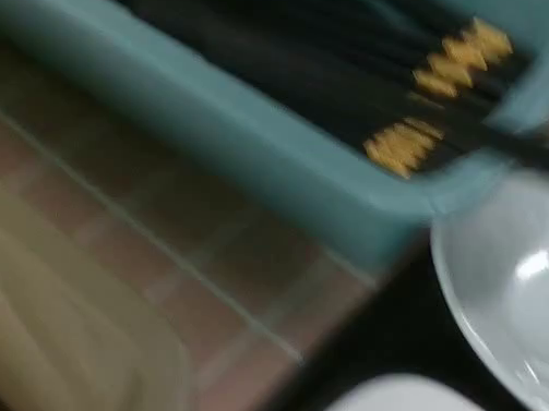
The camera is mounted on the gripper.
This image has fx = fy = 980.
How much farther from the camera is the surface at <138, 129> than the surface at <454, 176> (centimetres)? Roughly 11.3 cm
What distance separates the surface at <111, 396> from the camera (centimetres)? Roughly 30.1 cm
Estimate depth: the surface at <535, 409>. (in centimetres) Roughly 34.5 cm
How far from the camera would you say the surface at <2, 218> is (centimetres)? Roughly 30.9 cm
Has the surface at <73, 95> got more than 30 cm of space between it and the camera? Yes
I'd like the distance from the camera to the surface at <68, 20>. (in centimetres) Roughly 36.8 cm
